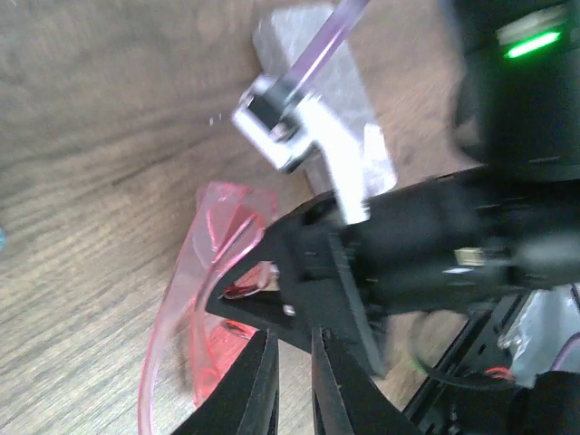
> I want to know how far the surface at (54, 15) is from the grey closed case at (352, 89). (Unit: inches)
approx 8.2 inches
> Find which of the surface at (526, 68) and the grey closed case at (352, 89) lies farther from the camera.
The grey closed case at (352, 89) is more distant.
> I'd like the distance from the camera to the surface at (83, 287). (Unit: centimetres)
That's 20.9 centimetres.
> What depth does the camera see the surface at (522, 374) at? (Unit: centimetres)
Somewhere near 44.1 centimetres.
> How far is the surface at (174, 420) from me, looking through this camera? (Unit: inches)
9.0 inches, roughly.
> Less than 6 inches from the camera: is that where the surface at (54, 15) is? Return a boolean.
false
